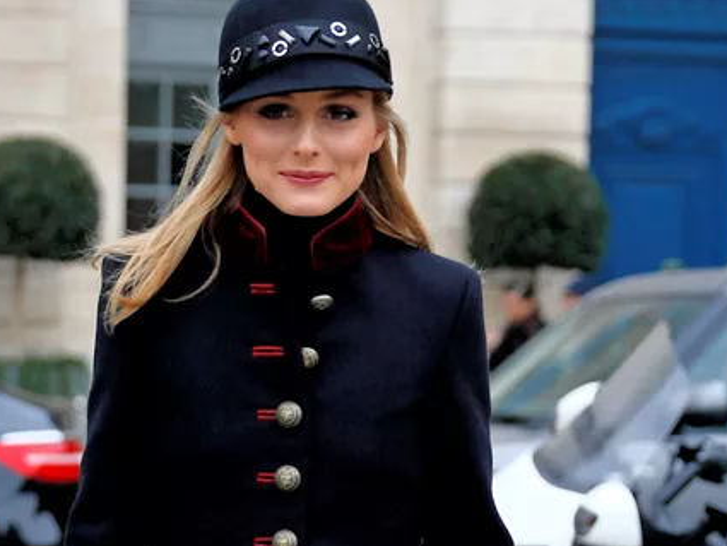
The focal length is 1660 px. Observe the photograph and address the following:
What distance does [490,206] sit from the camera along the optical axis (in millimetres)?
12121

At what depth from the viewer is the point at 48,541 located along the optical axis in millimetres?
5583

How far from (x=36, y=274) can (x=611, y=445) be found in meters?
8.08

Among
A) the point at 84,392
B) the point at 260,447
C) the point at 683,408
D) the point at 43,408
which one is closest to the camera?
the point at 260,447

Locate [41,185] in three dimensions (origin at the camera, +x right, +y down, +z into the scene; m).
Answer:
(-2.17, -0.59, 11.14)

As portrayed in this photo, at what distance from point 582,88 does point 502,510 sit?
8903 millimetres

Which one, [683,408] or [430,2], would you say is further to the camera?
[430,2]

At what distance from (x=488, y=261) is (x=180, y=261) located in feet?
32.9

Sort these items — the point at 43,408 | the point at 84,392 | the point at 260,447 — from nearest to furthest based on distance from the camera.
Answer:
the point at 260,447 → the point at 43,408 → the point at 84,392

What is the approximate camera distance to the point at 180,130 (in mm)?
12688

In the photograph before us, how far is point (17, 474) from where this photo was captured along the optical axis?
5.63m

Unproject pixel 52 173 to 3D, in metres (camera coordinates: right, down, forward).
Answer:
(-2.12, -0.68, 11.23)

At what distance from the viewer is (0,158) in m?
11.3

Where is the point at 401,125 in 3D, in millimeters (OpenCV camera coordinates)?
(51, -201, 2276)

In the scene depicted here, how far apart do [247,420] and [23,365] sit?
383 inches

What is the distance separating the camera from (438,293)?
226 cm

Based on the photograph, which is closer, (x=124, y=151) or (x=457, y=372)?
(x=457, y=372)

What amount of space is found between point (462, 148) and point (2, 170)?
3508mm

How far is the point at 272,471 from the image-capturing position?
2.14m

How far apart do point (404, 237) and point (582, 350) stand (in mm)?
3928

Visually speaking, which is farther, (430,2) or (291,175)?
(430,2)

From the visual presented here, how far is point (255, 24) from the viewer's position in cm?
214

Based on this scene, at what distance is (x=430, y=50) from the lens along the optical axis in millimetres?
12786
